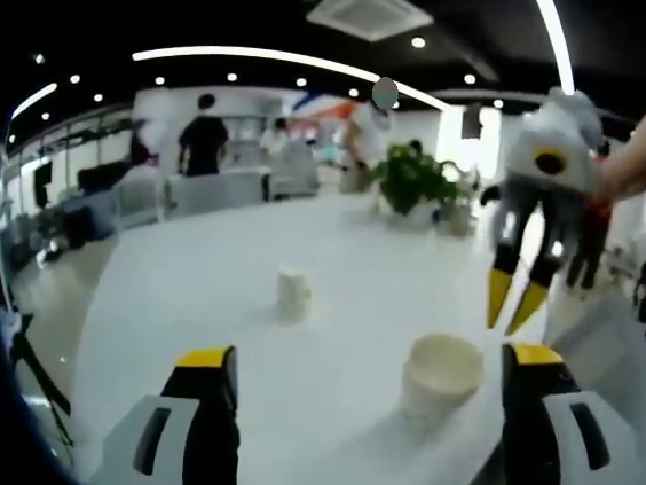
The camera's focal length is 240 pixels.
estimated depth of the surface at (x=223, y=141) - 2.25 metres.
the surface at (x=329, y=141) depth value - 5.41 metres.
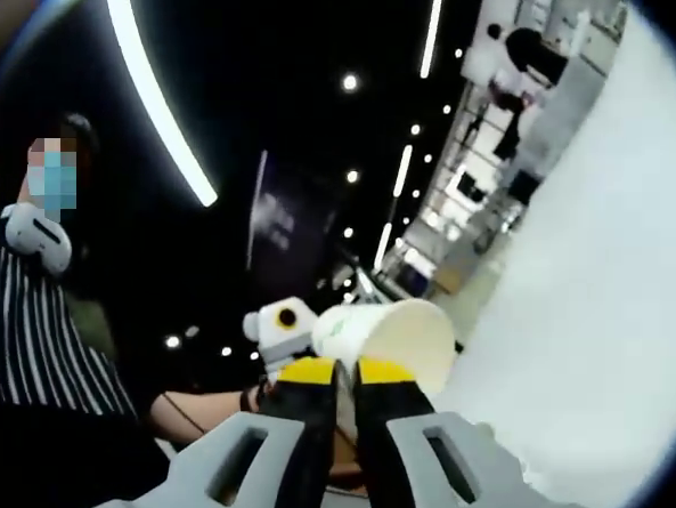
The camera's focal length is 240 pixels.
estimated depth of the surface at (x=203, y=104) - 1.55 metres.
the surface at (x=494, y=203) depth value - 4.71 metres.
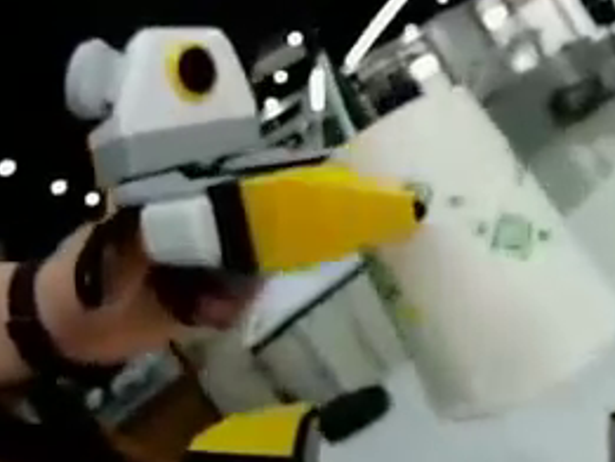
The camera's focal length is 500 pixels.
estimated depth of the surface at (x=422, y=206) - 0.12 metres.
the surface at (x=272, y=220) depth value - 0.14 metres.
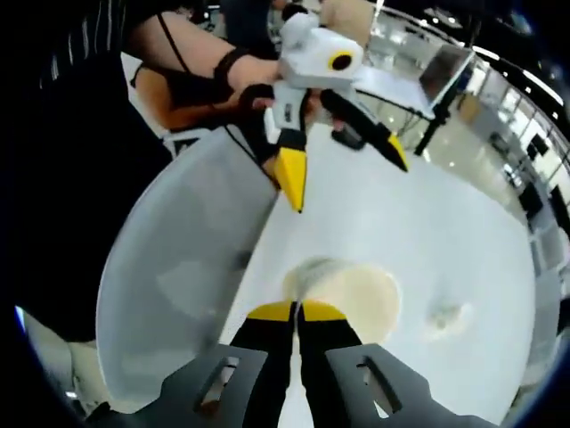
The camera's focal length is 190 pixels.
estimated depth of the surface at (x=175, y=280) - 0.22 metres.
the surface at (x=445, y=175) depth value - 0.47 metres.
